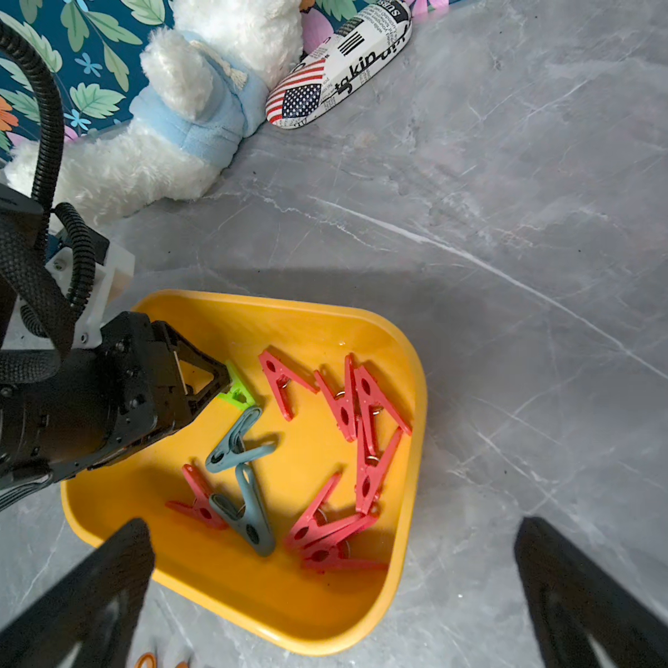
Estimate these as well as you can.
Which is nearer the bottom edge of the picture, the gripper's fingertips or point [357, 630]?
point [357, 630]
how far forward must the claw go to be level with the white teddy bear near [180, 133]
about 11.8 in
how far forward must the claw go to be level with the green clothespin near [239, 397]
about 7.2 in
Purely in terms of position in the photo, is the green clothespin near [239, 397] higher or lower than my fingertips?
higher
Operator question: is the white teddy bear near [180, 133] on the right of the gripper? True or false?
false
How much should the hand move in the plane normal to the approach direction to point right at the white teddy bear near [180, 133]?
left 5.1 in, up 3.2 in
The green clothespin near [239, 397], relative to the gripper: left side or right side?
left
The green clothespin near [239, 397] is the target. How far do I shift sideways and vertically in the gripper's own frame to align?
left 2.8 in, down 3.7 in
